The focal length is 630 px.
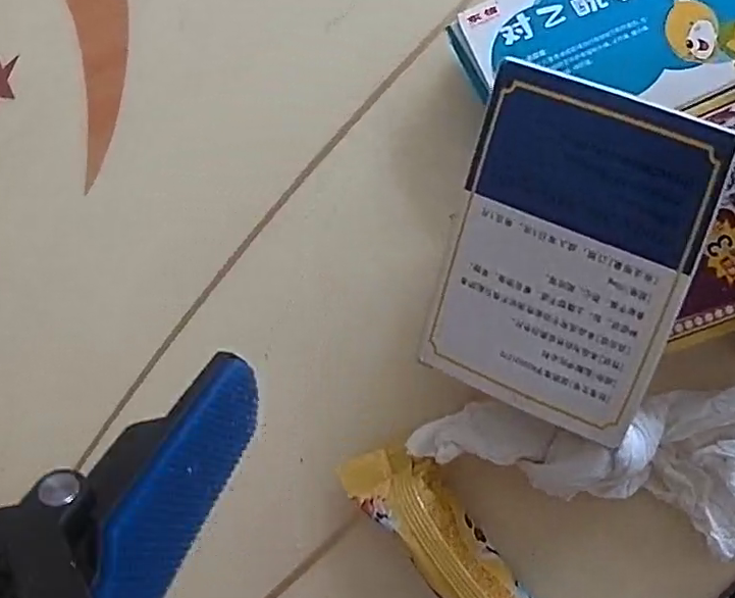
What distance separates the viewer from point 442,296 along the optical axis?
165mm

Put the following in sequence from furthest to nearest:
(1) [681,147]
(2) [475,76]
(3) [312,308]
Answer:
(3) [312,308]
(2) [475,76]
(1) [681,147]

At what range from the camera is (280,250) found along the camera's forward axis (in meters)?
0.234

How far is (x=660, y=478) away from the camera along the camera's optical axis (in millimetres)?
184

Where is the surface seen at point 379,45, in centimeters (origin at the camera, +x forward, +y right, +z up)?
(22.2, 0.2, 9.4)

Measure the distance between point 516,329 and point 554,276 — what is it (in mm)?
18

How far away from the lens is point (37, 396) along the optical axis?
28.0 centimetres

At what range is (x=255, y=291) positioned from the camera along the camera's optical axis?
238 mm

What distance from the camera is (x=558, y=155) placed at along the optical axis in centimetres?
13.9

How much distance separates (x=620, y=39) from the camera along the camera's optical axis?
0.171 metres

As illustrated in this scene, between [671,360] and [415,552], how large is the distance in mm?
103

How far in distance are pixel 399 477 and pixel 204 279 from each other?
0.353 ft

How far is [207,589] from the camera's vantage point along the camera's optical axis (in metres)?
0.248

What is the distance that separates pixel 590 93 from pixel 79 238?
0.233 m

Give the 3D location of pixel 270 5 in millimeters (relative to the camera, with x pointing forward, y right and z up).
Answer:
(238, -45, 118)

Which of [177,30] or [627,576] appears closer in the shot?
[627,576]

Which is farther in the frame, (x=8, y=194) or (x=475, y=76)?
(x=8, y=194)

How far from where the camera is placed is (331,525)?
0.229m

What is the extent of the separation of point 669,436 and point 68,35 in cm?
32.0

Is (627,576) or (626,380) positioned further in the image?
(627,576)

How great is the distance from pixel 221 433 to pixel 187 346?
148 mm

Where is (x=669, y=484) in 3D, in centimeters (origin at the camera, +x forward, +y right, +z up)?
(18.2, 9.3, -6.4)

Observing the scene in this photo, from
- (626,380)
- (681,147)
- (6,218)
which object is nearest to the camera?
(681,147)
